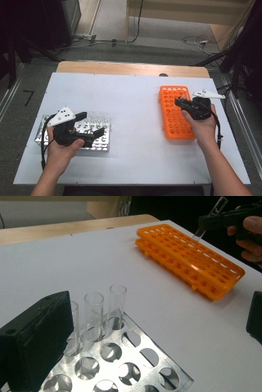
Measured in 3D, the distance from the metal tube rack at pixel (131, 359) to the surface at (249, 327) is 4 in.
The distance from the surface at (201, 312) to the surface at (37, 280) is 11 in.
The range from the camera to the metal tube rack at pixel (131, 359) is 6 in.
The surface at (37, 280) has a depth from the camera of 12 in.
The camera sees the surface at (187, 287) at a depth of 15 in.
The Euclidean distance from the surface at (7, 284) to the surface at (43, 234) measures 8 in.
